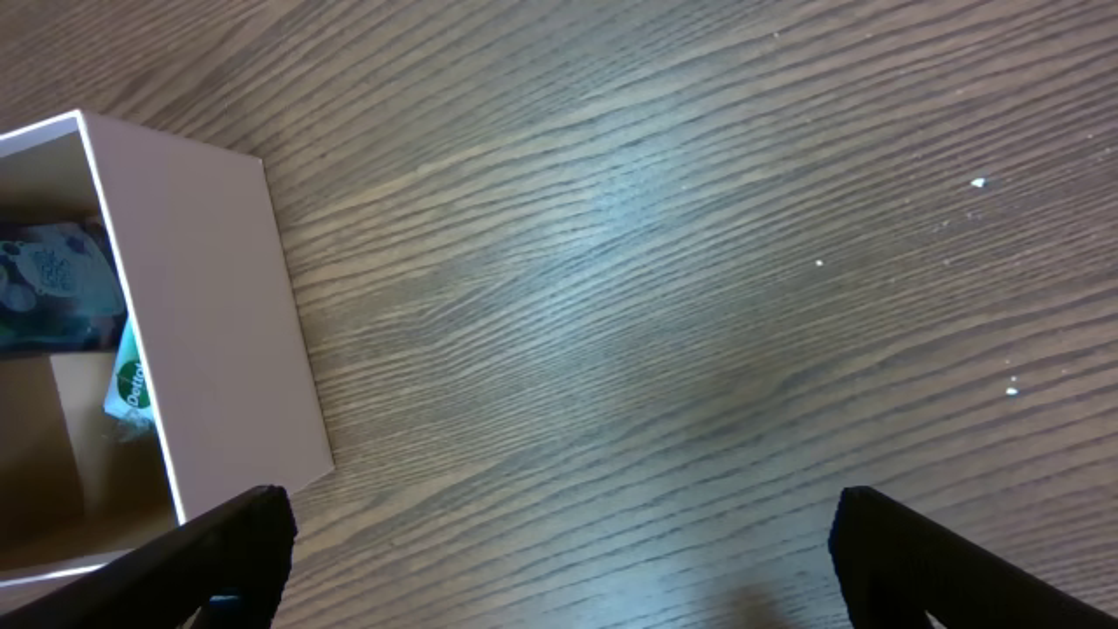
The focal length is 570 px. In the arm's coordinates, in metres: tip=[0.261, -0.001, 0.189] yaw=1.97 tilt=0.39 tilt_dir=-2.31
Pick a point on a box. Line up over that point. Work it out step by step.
Box: pixel (98, 491)
Where the gripper would land: (623, 352)
Error right in the image ≈ -0.335 m
Error up in the image ≈ -0.102 m
Image right, in the arm's axes = (cos(yaw), sin(yaw)) = (cos(1.97), sin(1.97)) = (-0.389, 0.921)
Image up, in the arm's axes = (-sin(yaw), cos(yaw)) = (-0.921, -0.389)
Move = error right × image right + error up × image up = -0.335 × (-0.389, 0.921) + (-0.102) × (-0.921, -0.389) = (0.224, -0.269) m
Target = tip + move = (0.261, -0.001) + (0.224, -0.269) = (0.485, -0.270) m
Distance to move = √(0.224² + (-0.269)²) = 0.350 m
Already lined up (within 0.02 m)? 0.350 ≥ 0.02, so no
